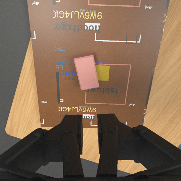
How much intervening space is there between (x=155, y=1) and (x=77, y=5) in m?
0.09

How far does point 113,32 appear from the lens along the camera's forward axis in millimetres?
207

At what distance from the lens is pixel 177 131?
0.29 metres

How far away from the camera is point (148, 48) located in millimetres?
215

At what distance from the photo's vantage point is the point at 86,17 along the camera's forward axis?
0.20 meters

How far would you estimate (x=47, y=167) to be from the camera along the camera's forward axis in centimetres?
32.2

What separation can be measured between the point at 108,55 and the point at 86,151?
181 mm

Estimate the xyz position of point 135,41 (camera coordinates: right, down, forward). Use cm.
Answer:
(5.7, -6.1, 21.2)

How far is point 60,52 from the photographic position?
0.22m

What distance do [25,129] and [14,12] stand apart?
7.11 inches

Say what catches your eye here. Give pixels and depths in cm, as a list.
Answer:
- block [86,71]: 21.2 cm
- book [113,48]: 21.5 cm

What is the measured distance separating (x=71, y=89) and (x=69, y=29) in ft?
0.26

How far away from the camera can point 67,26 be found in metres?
0.20

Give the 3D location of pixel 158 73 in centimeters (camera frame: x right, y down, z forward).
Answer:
(9.6, -2.5, 24.1)

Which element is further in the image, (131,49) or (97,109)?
(97,109)

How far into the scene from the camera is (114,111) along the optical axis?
25.6 centimetres
